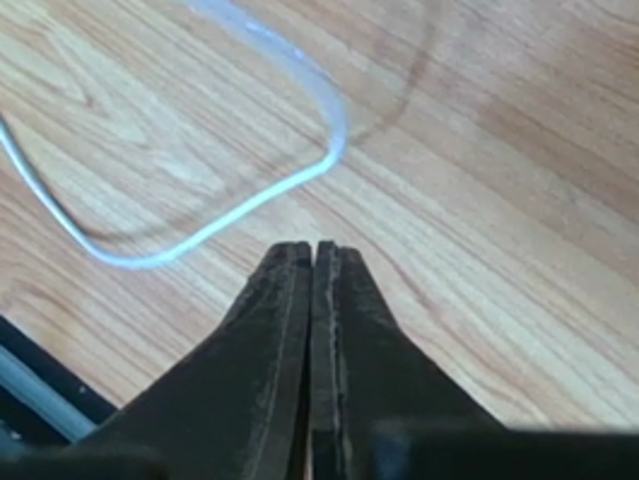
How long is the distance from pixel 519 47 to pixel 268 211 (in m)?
0.065

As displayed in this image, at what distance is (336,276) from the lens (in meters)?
0.131

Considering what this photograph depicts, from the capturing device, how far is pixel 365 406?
89 mm

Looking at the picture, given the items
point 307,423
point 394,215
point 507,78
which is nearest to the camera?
point 307,423

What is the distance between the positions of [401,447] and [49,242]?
0.713ft

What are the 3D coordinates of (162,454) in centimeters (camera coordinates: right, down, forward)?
(-1.2, 1.6, 7.9)

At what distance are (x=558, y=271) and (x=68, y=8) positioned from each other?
0.108 metres

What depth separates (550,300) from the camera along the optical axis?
0.176 meters

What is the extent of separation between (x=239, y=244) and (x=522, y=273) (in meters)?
0.060

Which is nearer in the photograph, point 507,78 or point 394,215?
point 507,78

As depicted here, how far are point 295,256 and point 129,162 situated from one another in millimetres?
85

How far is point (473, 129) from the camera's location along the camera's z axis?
0.168 meters

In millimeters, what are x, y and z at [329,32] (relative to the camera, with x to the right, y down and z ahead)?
(2, -35, 174)

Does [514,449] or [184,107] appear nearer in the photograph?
[514,449]

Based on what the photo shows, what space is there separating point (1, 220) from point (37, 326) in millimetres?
30

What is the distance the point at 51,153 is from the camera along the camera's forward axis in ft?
0.750

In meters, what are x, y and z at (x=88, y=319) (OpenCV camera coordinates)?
(-0.055, 0.019, 0.250)

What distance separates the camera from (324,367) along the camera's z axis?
0.325 feet

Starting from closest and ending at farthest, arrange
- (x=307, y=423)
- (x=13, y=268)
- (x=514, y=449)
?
(x=514, y=449)
(x=307, y=423)
(x=13, y=268)

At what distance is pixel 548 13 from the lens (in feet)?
0.496

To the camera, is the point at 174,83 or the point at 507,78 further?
the point at 174,83

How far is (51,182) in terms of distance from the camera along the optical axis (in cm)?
23.3

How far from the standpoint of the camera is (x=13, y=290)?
262 mm
